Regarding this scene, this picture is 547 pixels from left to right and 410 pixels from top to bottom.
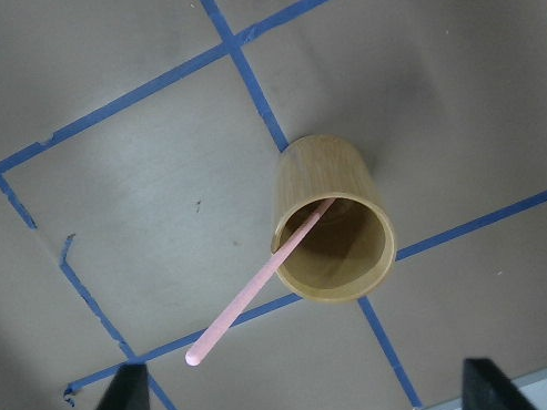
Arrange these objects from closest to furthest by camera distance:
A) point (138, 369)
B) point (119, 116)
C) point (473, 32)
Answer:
point (138, 369)
point (473, 32)
point (119, 116)

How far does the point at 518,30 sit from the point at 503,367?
1.106 feet

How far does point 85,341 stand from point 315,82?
355 mm

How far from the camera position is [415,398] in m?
0.561

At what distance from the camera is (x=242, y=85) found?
0.422m

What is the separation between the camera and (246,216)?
0.473 meters

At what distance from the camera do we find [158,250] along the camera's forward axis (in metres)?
0.491

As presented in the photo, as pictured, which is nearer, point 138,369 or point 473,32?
point 138,369

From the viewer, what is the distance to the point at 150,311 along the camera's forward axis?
52.1 cm

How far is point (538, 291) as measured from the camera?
500mm

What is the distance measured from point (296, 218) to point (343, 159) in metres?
0.062

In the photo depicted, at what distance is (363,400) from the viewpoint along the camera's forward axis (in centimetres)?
56.4

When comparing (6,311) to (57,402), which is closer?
(6,311)

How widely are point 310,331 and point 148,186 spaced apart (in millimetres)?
218

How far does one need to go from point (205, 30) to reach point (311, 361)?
345mm

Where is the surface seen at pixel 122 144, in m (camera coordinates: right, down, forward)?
(-0.132, -0.053, 0.446)

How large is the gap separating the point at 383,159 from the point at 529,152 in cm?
12.3

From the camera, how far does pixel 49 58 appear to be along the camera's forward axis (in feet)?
1.364

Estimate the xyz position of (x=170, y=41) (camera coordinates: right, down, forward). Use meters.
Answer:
(-0.083, -0.131, 0.408)

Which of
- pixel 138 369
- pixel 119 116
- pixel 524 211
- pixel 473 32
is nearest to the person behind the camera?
pixel 138 369

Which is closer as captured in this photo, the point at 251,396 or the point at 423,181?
the point at 423,181

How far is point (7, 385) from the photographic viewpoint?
0.569m

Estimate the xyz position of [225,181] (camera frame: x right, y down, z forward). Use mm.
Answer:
(-43, -21, 459)
